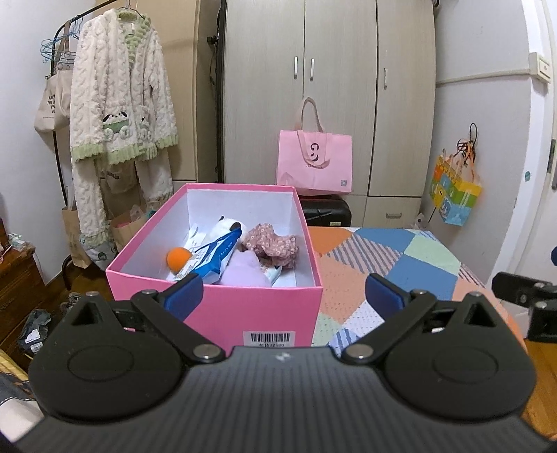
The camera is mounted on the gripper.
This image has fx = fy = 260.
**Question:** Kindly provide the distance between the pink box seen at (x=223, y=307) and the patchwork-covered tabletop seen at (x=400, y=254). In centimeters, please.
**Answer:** 38.6 centimetres

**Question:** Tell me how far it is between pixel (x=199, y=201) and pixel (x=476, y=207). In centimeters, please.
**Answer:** 101.0 centimetres

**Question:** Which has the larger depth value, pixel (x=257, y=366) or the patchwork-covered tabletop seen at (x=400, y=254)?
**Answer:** the patchwork-covered tabletop seen at (x=400, y=254)

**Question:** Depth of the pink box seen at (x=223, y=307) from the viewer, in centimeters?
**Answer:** 21.3 centimetres

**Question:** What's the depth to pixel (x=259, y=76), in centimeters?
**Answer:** 103.3 centimetres

